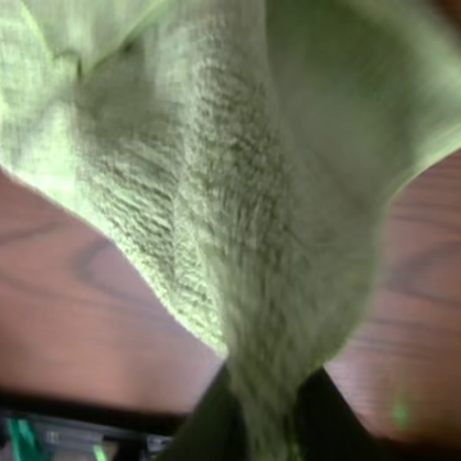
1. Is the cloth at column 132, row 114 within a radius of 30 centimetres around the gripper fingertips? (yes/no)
yes
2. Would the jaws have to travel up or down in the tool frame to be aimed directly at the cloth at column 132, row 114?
up
